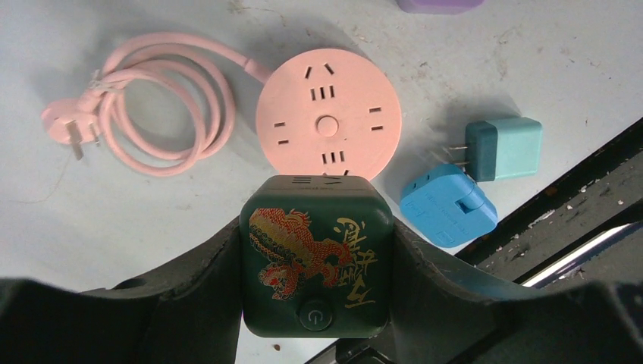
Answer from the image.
Q: So to get the pink round socket at <329, 113> to the small round button at <315, 314>, are we moving it closer to the camera or farther from the camera?
A: closer
Q: Does the small round button at <315, 314> span more than 0.03m in width? True or false?
A: False.
Q: With the pink round socket at <329, 113> as the fixed target, is the small round button at <315, 314> moved down or up in the image?
A: up
